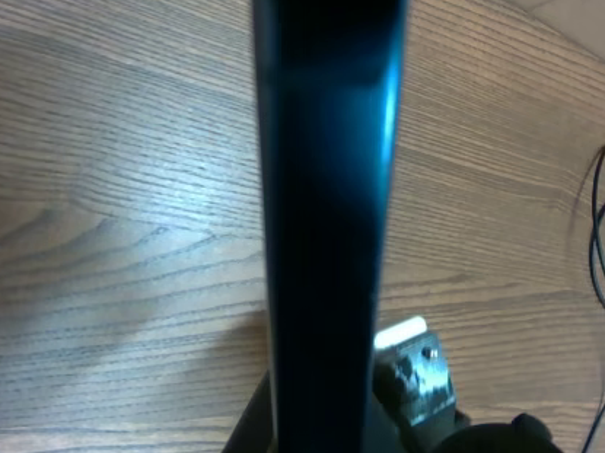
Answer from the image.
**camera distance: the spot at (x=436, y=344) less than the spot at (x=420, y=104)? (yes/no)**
yes

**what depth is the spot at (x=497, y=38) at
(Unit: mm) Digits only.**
419

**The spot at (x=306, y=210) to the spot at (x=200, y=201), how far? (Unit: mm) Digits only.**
264

